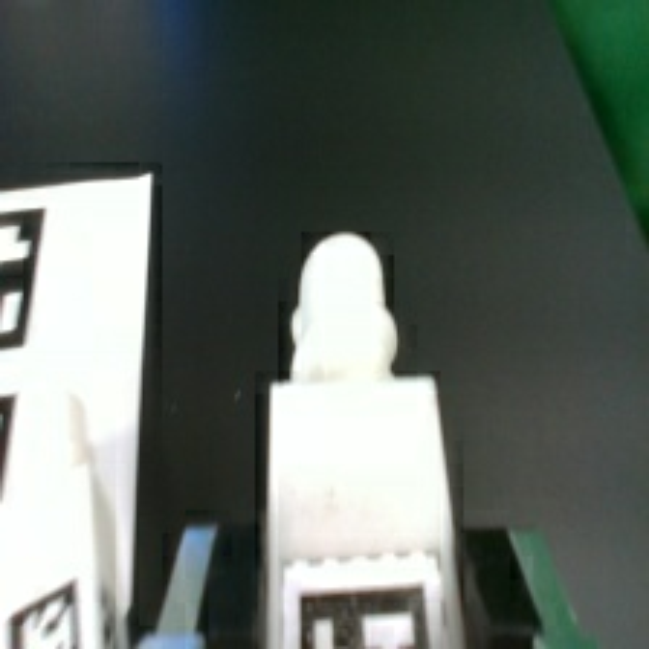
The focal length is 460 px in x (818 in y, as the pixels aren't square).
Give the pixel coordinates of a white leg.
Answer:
[354, 436]

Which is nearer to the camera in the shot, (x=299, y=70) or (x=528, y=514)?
(x=528, y=514)

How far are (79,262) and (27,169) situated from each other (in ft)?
0.172

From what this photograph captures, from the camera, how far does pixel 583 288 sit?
0.228m

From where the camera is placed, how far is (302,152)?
0.833ft

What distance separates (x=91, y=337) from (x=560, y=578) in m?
0.202

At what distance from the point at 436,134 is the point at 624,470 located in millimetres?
135

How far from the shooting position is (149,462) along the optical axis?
18.3 cm

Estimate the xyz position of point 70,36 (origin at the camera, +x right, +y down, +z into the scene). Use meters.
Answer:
(-0.158, -0.098, 0.281)

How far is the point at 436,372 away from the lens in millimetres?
205

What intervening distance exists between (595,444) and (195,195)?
199 mm

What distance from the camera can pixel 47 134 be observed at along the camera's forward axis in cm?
24.8

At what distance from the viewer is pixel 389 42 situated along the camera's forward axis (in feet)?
0.975

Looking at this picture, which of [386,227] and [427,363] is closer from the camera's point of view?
[427,363]

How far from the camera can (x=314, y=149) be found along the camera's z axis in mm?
256

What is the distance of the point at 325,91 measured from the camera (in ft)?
0.901

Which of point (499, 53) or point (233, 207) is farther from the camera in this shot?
point (499, 53)

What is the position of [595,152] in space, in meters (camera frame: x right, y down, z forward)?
(0.155, -0.055, 0.268)
